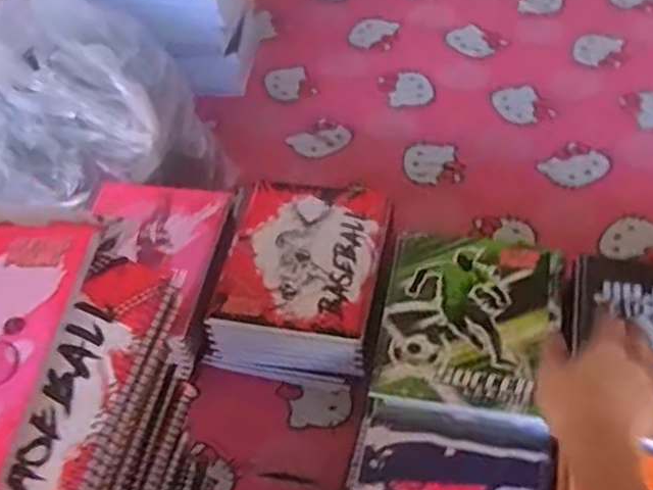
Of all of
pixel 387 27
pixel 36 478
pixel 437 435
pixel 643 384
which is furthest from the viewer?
pixel 387 27

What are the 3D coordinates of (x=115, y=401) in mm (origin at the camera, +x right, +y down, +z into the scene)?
(-110, 82, 361)

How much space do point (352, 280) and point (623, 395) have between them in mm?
295

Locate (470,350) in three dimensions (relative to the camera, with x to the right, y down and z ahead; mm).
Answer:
(129, 99, 649)

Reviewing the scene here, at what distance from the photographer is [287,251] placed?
75.3 centimetres

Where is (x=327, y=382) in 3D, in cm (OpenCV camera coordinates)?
(-0.1, 14.5, 73.4)

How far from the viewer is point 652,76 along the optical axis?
108.0 centimetres

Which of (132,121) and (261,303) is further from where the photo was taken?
(132,121)

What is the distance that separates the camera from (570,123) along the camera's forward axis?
1009 mm

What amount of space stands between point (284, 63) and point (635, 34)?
0.518 meters

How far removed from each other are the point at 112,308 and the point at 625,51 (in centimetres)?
95.3

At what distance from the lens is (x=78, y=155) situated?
820 millimetres

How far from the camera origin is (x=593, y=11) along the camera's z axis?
1210 millimetres

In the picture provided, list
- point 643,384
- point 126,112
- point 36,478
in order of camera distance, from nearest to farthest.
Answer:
point 36,478
point 643,384
point 126,112

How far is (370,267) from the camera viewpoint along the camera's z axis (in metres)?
0.730

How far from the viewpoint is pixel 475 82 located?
3.577ft

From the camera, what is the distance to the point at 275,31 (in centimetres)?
124.2

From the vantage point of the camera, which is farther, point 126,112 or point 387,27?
point 387,27

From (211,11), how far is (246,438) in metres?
0.550

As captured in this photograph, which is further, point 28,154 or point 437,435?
point 28,154

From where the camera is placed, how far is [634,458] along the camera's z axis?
1.446 ft

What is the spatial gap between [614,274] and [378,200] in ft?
0.827

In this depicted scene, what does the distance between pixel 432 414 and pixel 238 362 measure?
210 millimetres
